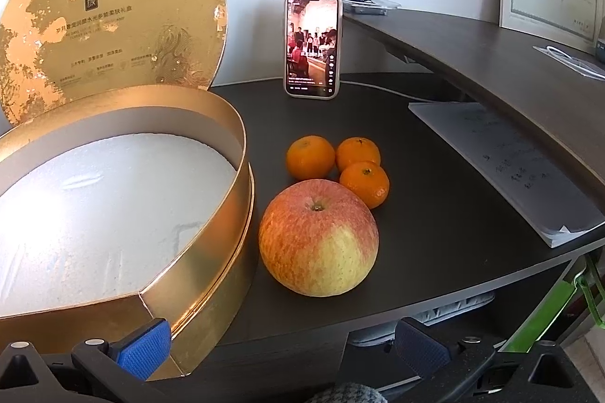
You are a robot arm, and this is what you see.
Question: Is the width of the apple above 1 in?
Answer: Yes.

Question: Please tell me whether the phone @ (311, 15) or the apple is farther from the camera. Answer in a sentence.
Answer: The phone is further.

